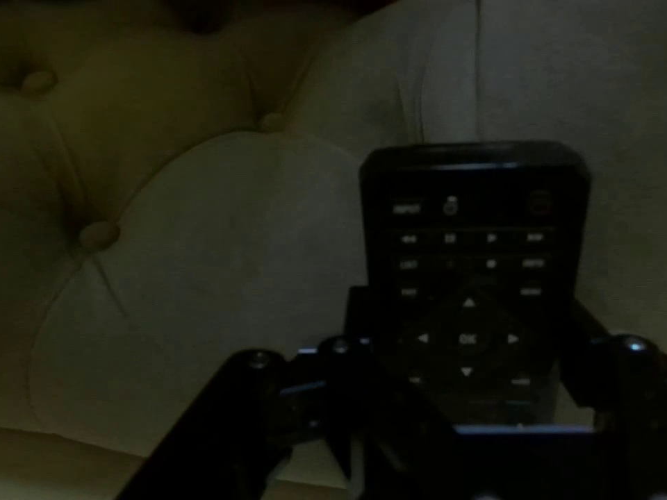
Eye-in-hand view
Q: Tell me the distance from the viewpoint to the point at column 131, row 446.
A: 233 millimetres
Q: depth from camera for the remote control at column 470, row 278
A: 139 millimetres
Q: Next: the point at column 175, row 378 or the point at column 615, row 285, which is closer to the camera?
A: the point at column 615, row 285
Q: Can you tell if the point at column 221, row 239 is more than 400 millimetres away from the camera?
A: no
Q: Is the camera more than 70 millimetres away from the point at column 388, row 164?
A: yes
Q: How far from the camera would you say the point at column 404, row 86 is?
A: 261 millimetres
Q: How long would a straight line from the remote control at column 470, row 278 to the point at column 221, row 239 be?
A: 138 millimetres
